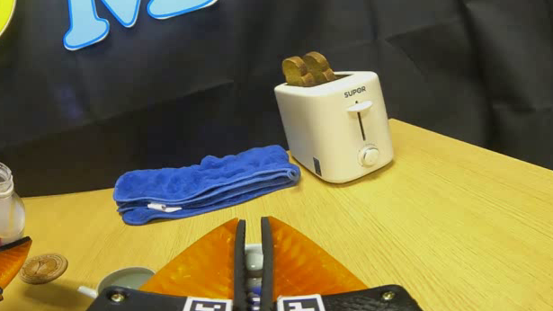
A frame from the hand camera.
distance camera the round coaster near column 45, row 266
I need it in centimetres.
29cm

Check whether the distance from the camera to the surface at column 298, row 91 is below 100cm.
yes

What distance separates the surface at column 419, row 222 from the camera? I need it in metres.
0.29m

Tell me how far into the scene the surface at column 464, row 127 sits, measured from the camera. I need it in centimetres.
59cm

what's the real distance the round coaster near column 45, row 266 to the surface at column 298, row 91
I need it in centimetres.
50cm

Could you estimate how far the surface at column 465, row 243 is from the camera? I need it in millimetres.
224mm

